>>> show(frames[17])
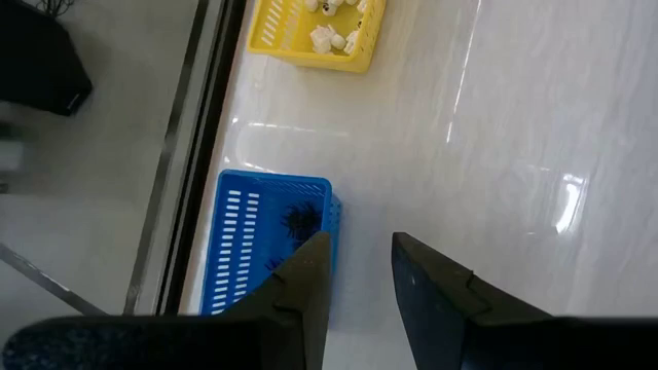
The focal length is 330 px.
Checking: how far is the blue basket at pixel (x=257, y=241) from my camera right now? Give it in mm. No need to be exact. 340
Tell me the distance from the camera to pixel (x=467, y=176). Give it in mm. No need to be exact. 272
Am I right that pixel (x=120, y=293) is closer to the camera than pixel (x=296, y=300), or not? no
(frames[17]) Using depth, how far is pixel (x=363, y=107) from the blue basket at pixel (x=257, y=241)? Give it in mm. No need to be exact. 171
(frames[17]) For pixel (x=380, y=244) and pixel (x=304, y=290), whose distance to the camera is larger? pixel (x=380, y=244)
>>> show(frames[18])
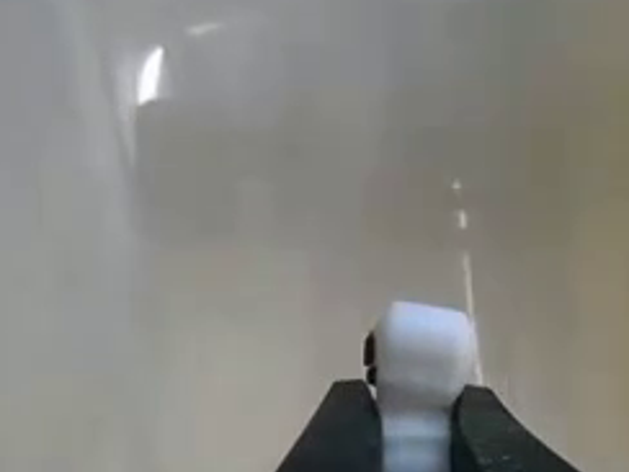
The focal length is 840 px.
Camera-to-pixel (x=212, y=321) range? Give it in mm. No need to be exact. 200
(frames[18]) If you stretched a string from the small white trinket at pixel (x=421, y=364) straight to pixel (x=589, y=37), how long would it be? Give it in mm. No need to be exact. 109
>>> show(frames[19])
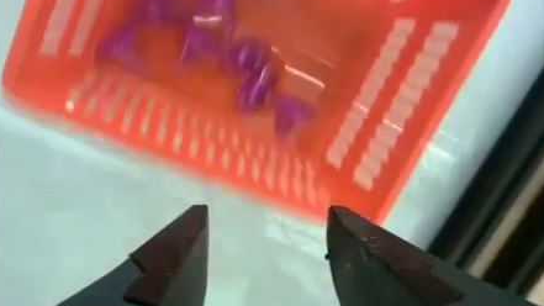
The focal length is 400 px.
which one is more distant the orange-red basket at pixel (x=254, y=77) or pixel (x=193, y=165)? orange-red basket at pixel (x=254, y=77)
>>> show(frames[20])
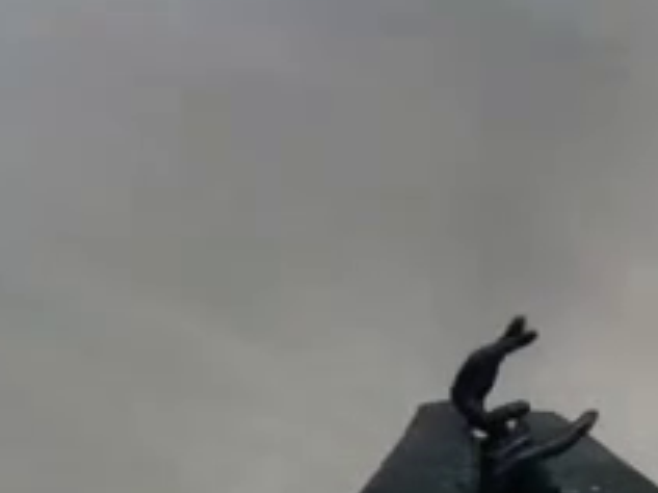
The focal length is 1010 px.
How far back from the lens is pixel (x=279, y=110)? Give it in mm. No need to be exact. 112
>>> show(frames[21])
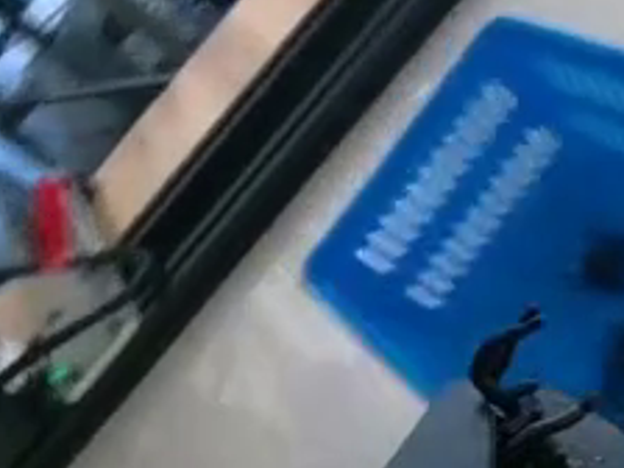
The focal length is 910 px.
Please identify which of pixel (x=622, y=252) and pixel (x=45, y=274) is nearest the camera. pixel (x=622, y=252)
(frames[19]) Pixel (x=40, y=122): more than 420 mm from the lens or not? no
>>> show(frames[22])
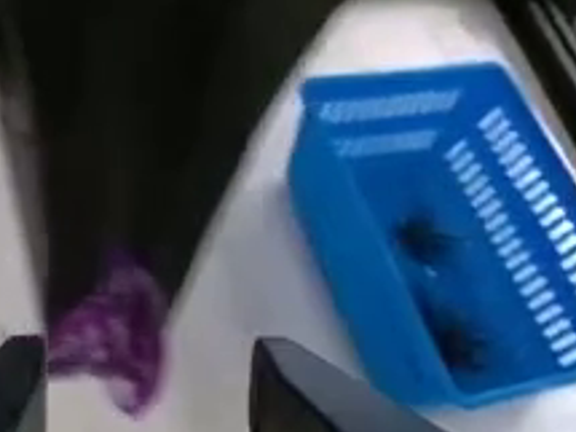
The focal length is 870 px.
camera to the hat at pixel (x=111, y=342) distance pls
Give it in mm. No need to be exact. 119
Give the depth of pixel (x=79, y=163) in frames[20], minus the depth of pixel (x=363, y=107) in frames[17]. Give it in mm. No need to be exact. -197
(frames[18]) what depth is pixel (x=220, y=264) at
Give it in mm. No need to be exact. 197
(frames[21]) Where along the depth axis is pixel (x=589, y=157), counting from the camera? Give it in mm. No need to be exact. 312
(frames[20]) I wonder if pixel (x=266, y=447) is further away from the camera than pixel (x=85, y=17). yes
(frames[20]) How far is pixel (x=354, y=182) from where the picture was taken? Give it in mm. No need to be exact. 115
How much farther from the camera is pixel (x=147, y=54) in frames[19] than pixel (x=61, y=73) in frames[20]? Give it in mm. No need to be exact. 68
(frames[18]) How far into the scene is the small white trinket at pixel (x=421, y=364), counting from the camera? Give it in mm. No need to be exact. 106
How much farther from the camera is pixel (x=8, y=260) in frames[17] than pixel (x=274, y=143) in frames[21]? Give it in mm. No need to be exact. 1729
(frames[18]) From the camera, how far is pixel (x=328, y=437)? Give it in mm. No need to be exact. 90
